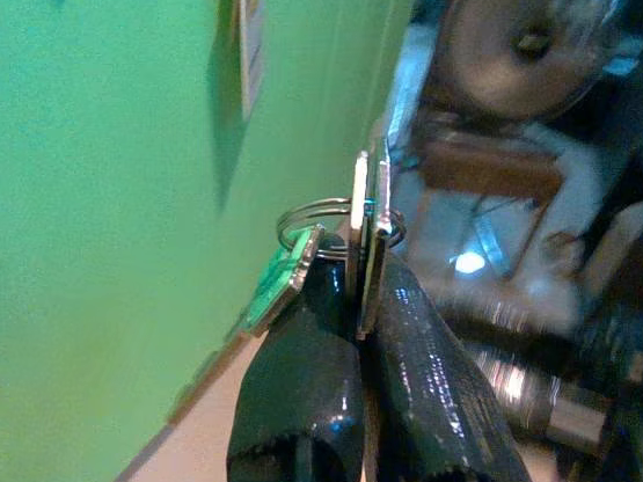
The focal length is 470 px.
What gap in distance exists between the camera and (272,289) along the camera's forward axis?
0.257 feet

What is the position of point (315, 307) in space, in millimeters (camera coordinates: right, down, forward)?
(-1, 10, 73)

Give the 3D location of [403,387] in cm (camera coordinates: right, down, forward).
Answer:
(1.1, 1.9, 6.2)

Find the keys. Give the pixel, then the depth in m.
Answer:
(362, 224), 0.073 m

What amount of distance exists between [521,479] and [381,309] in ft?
0.09

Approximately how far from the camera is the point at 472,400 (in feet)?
0.20

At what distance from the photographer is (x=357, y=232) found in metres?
0.07

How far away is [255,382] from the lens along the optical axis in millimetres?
65

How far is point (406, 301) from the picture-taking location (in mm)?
74

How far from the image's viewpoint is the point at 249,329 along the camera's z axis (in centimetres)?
7.6

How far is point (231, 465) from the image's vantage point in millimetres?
61

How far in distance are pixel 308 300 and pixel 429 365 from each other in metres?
0.02

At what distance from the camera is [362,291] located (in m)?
0.07
